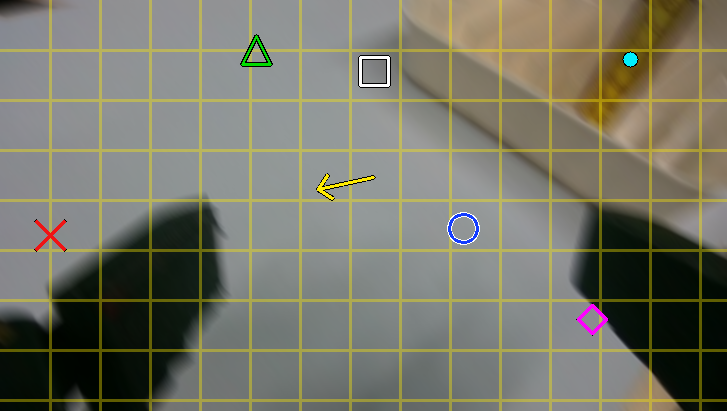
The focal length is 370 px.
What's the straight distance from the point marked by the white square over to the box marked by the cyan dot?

around 17.7 cm

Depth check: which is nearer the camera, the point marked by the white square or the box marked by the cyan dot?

the box marked by the cyan dot

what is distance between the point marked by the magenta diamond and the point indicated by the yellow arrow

around 16.6 cm

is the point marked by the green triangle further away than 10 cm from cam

yes

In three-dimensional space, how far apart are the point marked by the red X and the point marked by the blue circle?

around 22.9 cm

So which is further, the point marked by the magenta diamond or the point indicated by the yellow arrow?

the point indicated by the yellow arrow

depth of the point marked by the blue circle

around 21.9 cm

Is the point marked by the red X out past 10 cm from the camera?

yes

